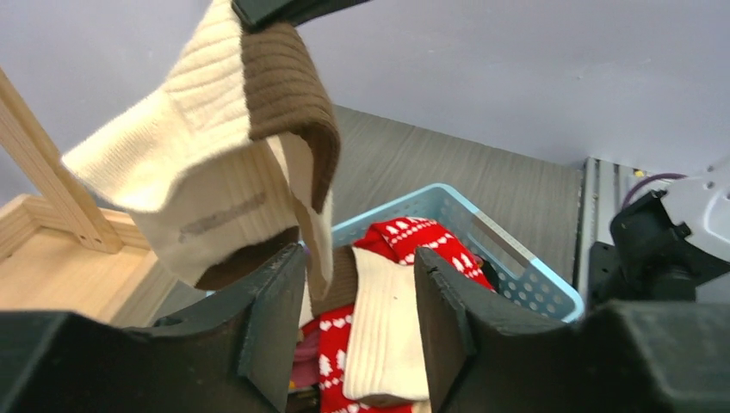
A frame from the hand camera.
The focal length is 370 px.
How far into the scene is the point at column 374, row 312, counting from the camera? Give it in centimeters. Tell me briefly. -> I'd say 30.6 centimeters.
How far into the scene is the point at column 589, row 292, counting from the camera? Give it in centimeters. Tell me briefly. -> I'd say 43.4 centimeters.
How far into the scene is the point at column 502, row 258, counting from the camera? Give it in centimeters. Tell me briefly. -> I'd say 41.1 centimeters.
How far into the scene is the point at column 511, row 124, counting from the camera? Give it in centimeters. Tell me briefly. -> I'd say 64.9 centimeters.
